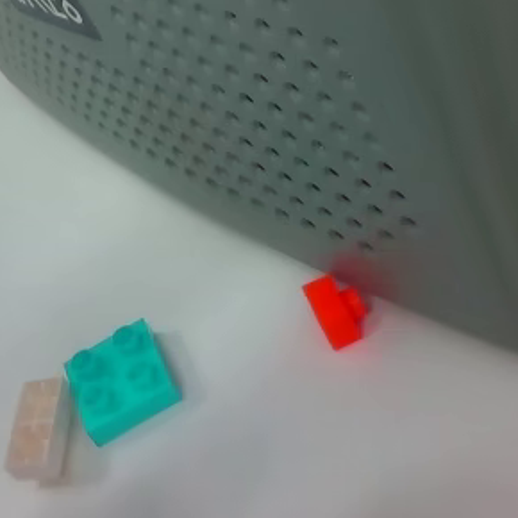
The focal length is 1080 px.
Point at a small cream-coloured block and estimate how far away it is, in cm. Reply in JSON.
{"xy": [38, 438], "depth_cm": 34.9}
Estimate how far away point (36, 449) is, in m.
0.35
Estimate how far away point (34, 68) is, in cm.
41.5
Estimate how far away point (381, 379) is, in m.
0.32
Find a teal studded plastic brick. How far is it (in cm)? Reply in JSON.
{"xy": [122, 384], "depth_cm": 34.5}
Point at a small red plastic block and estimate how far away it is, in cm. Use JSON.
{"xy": [340, 309], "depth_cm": 32.2}
